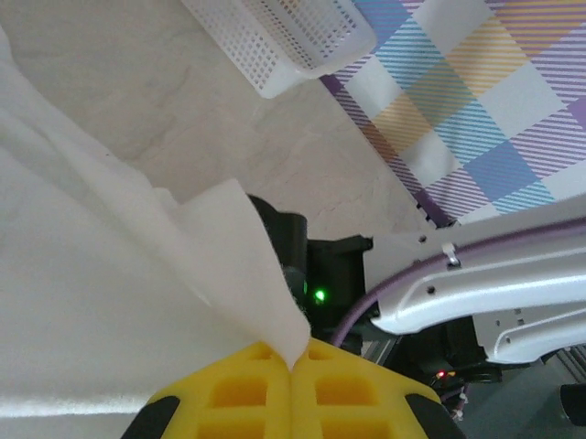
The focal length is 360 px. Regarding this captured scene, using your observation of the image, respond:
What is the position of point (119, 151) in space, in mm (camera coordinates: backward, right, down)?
(-400, -188, -78)

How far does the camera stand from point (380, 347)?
487 millimetres

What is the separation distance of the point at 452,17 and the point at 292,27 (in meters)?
0.273

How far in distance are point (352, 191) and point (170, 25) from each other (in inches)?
14.56

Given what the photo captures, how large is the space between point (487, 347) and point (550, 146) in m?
0.377

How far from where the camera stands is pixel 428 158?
694 mm

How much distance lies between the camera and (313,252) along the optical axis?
279mm

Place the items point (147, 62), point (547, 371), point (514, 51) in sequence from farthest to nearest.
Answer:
point (547, 371), point (514, 51), point (147, 62)

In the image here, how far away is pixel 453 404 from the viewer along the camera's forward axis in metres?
0.505

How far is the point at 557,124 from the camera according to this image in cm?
54.6

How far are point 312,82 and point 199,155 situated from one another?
297mm

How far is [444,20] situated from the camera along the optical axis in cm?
56.5

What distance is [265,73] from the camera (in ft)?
1.670

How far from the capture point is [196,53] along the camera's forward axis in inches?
20.52

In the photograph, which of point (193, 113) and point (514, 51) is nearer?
point (193, 113)

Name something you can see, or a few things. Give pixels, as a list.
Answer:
- t-shirt (240, 240)
- basket (283, 37)

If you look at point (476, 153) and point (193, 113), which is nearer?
point (193, 113)

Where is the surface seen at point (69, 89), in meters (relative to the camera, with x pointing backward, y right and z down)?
(-0.397, -0.244, -0.147)
